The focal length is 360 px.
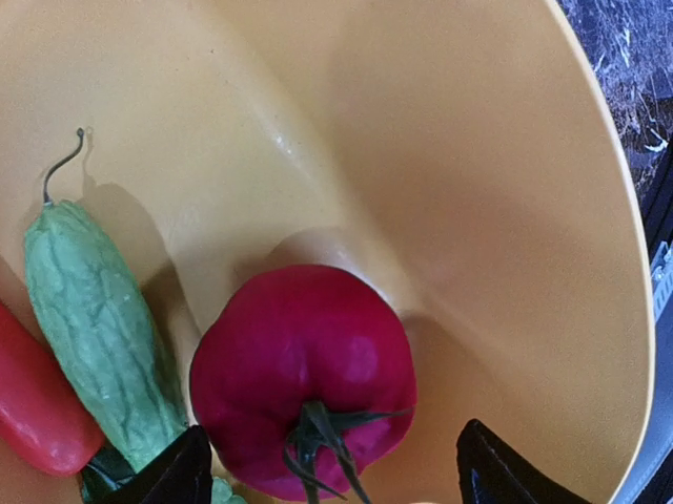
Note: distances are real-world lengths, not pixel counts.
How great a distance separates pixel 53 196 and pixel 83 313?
0.060 m

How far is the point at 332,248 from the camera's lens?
15.3cm

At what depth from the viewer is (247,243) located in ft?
0.472

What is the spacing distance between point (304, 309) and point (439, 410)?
0.256 feet

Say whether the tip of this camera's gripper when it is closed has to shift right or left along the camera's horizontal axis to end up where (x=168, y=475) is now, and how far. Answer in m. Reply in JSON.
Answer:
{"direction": "left", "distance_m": 0.038}

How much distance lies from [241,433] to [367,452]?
3.8 centimetres

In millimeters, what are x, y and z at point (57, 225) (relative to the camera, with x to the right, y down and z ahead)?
(-87, -9, 93)

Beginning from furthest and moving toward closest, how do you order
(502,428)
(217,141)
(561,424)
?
(217,141) > (502,428) > (561,424)

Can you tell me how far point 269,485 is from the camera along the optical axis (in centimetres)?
9.4

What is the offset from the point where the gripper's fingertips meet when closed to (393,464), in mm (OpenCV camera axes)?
(25, 34, 39)

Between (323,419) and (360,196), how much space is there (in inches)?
3.29

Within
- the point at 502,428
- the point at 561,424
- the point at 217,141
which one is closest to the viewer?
the point at 561,424

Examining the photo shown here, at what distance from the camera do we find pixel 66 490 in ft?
0.359

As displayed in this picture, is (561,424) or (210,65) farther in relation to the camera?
(210,65)

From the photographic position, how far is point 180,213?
13.5 cm

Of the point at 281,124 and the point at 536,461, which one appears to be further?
the point at 281,124

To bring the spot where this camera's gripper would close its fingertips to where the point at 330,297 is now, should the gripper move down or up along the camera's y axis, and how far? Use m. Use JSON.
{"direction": "up", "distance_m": 0.042}

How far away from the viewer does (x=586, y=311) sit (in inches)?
2.52

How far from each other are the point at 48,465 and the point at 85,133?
0.138 meters

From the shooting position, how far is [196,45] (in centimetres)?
12.4

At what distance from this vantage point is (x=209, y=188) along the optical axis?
0.136 meters

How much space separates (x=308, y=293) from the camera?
99 mm

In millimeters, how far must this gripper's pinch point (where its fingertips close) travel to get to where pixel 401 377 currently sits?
27

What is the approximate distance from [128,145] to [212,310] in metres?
0.076

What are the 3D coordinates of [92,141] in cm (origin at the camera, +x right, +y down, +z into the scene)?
(-9.6, -4.6, 12.0)

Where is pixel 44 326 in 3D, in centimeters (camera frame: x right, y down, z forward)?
(-9.7, 2.5, 9.6)

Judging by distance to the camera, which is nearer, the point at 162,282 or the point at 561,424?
the point at 561,424
